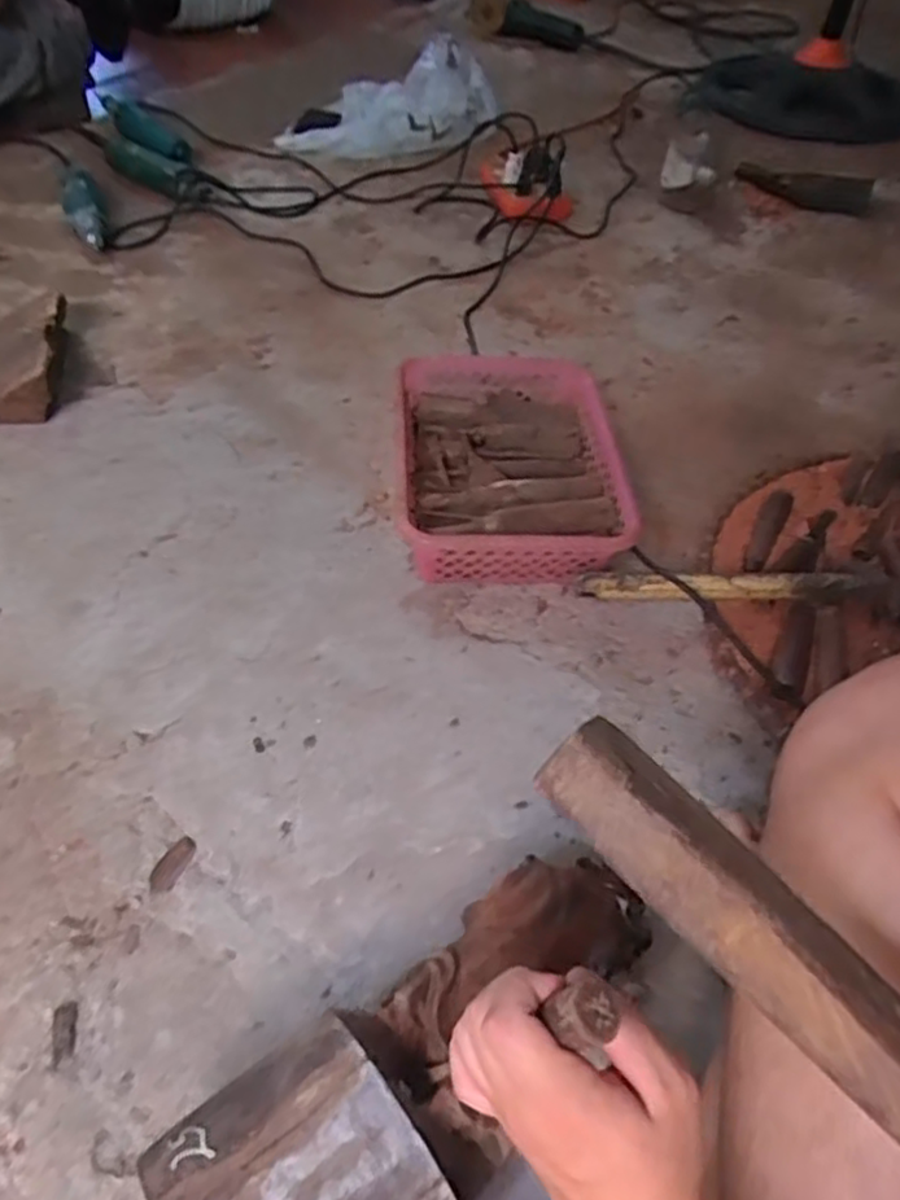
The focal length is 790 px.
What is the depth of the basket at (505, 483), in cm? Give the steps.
Opposite edges: (399, 503), (637, 503)
Actual span ≈ 26.1 cm
Span in pixels = 637 - 399 = 238 px
Distance from the camera = focal length * actual span / span in pixels = 790 * 26.1 / 238 = 86.6 cm
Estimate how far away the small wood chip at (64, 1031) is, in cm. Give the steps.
Opposite edges: (63, 1002), (58, 1068)
Actual span ≈ 4.3 cm
Span in pixels = sqrt((63 - 58)^2 + (1068 - 1002)^2) = 66 px
Distance from the camera = focal length * actual span / span in pixels = 790 * 4.3 / 66 = 51.5 cm
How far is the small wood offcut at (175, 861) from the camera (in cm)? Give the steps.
Opposite edges: (190, 837), (151, 893)
Actual span ≈ 5.1 cm
Span in pixels = sqrt((190 - 151)^2 + (893 - 837)^2) = 68 px
Distance from the camera = focal length * actual span / span in pixels = 790 * 5.1 / 68 = 59.2 cm
